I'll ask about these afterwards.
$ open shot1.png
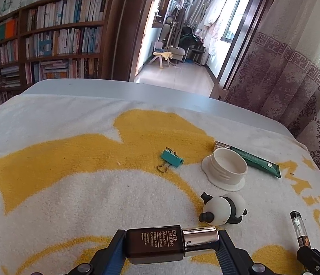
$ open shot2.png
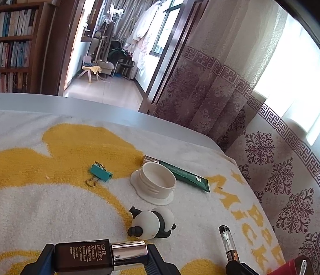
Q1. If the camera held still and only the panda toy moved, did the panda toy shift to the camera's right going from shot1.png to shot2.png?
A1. No

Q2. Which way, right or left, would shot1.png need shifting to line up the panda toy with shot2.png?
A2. Left

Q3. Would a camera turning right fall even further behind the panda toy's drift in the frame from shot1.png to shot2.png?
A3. Yes

